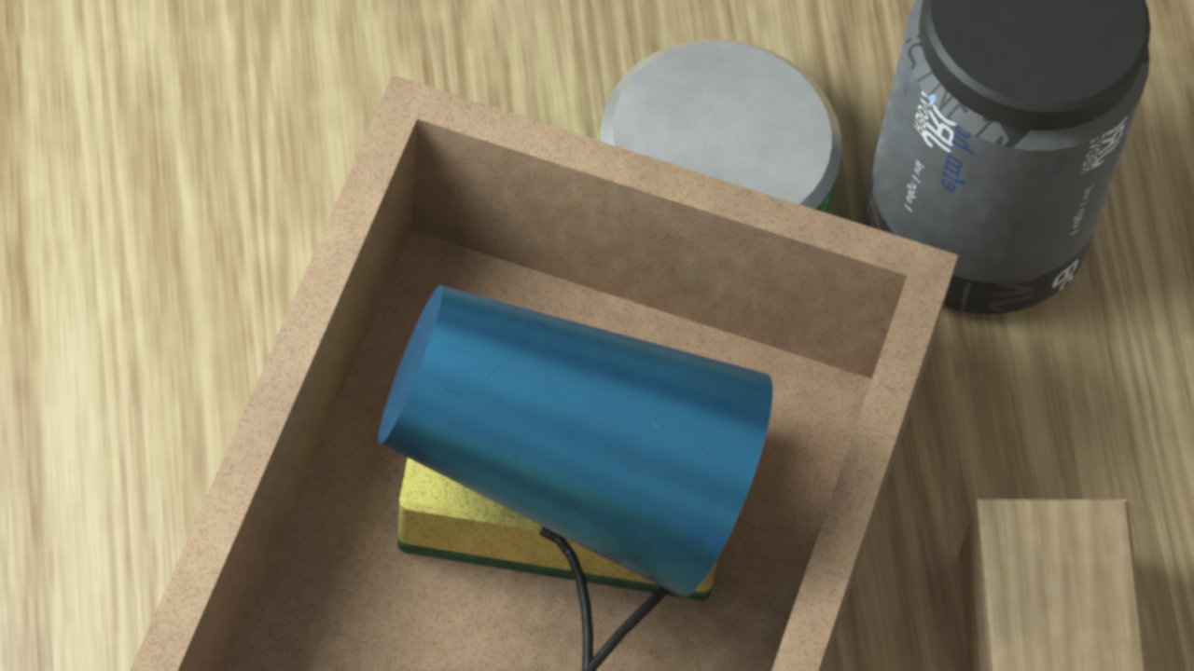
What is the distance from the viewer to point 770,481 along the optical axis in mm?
1299

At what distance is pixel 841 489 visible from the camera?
1217 millimetres

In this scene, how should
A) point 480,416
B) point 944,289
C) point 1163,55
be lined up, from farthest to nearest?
point 1163,55 → point 944,289 → point 480,416

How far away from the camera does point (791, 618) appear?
1193mm

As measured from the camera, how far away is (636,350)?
1.193 metres

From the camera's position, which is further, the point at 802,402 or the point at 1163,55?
the point at 1163,55

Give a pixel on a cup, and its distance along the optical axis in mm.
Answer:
[583,431], 1174 mm

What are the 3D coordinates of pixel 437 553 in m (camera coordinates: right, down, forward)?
(-0.053, 0.073, 1.271)

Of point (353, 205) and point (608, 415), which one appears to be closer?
point (608, 415)

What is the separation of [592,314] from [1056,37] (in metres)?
0.196

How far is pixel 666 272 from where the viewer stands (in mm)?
1307

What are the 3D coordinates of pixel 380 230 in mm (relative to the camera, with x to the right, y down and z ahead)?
(-73, -35, 1276)

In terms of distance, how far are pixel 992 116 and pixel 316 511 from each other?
0.262 metres

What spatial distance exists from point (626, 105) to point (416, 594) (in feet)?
0.631

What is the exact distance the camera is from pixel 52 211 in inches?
52.61

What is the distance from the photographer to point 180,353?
131.1 cm

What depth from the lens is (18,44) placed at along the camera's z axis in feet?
4.495

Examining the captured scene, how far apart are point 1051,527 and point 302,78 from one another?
12.71 inches
